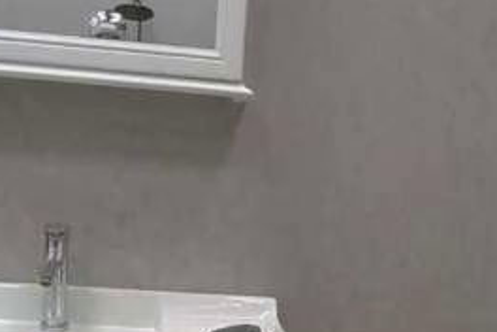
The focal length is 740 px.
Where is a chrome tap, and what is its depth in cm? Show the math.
Location: (53, 276)
Endpoints: (53, 225), (53, 331)
Size in the image = 331 − 225 = 106 px
Actual size ≈ 19.0 cm
Depth = focal length × actual size / size in the image = 740 × 19.0 / 106 = 132.6 cm
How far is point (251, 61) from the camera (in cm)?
137.2
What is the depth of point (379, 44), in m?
1.40
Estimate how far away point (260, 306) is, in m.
1.41
